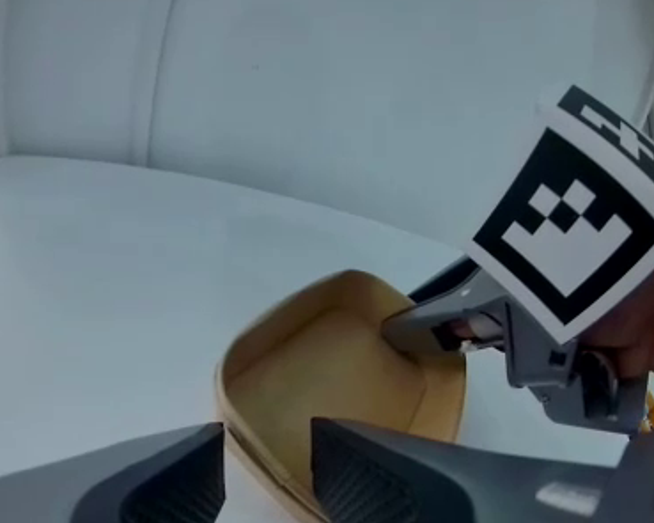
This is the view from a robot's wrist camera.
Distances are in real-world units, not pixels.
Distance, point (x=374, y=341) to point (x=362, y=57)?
19.7 in
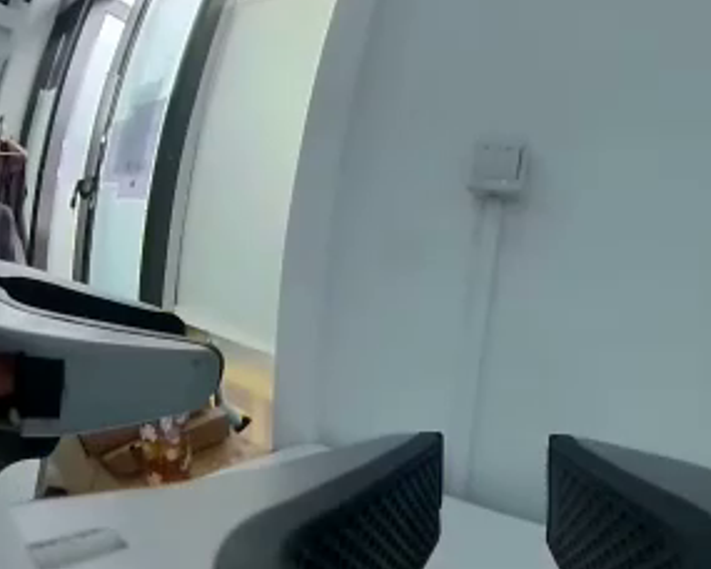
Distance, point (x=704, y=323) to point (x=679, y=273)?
3.0 in
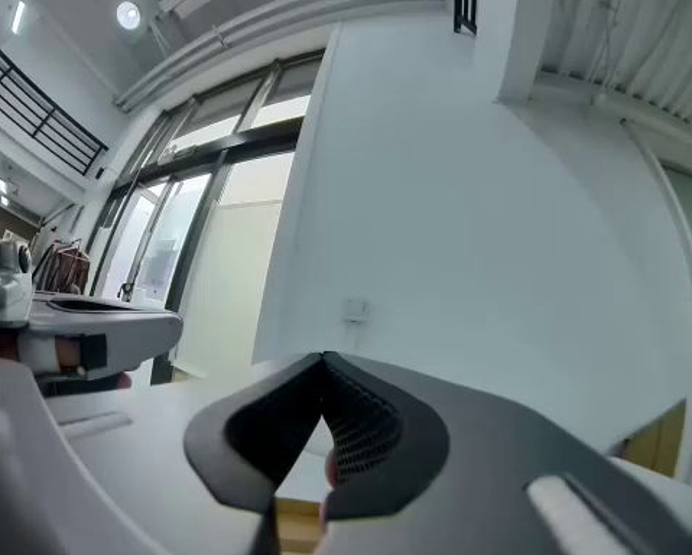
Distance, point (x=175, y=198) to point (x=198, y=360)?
59.3 in
